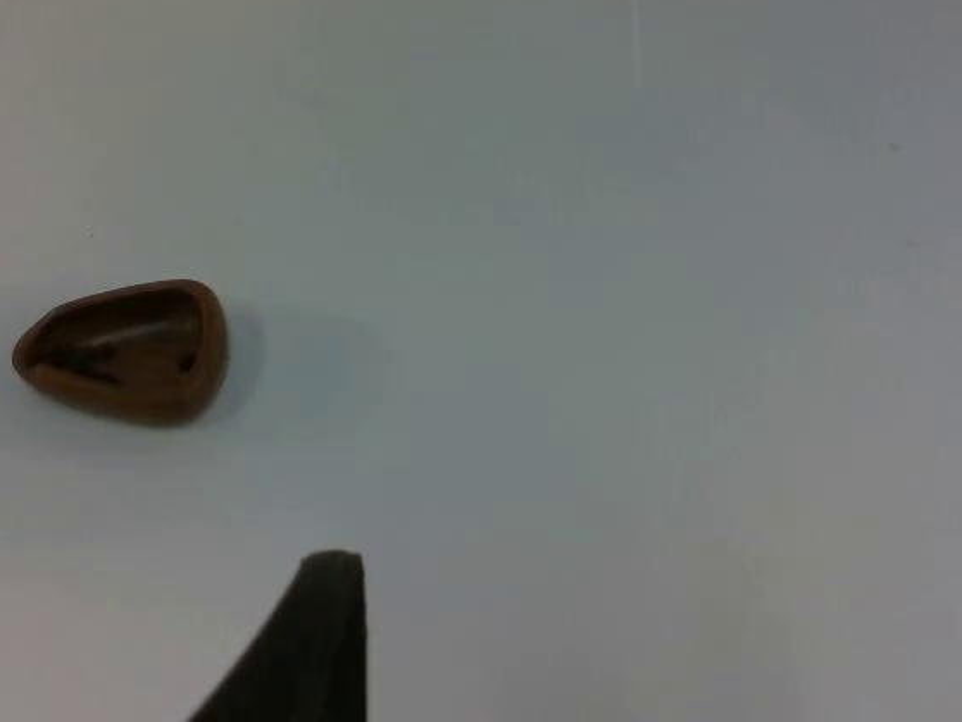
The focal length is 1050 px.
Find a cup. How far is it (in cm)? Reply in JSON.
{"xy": [126, 350], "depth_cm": 49.1}
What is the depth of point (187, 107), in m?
0.617
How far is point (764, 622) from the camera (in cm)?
40.2
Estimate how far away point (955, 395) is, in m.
0.470
